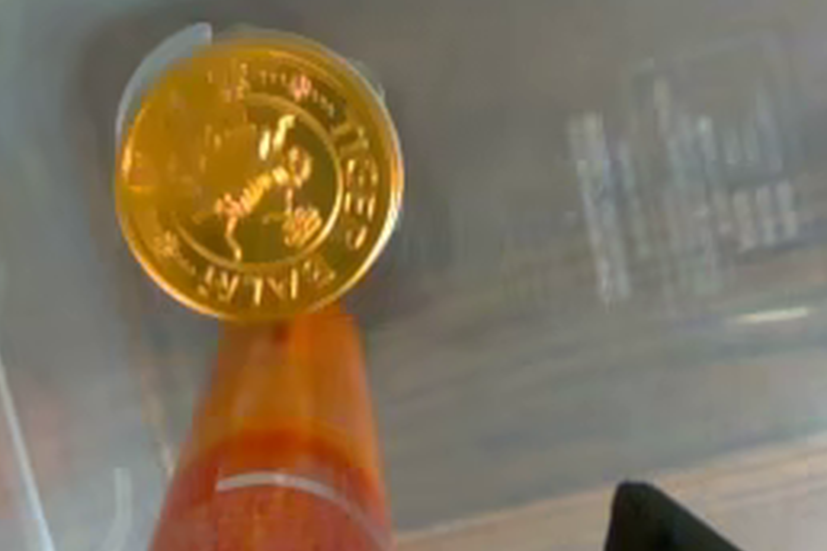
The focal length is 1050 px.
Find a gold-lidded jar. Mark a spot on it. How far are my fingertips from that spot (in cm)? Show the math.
Where the fingertips would meet: at (287, 543), depth ≈ 9.5 cm
Gold-lidded jar: at (254, 145), depth ≈ 13.7 cm
Forward = object depth - fingertip depth = 13.7 - 9.5 = 4.2 cm
Right of the fingertips ≈ -0.5 cm
Down from the fingertips ≈ -3.8 cm
Distance = sqrt(forward^2 + right^2 + down^2) = sqrt(4.2^2 + (-0.5)^2 + (-3.8)^2) = 5.7 cm
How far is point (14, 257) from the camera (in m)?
0.20
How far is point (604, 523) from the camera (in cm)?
20.3
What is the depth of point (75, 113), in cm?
19.7
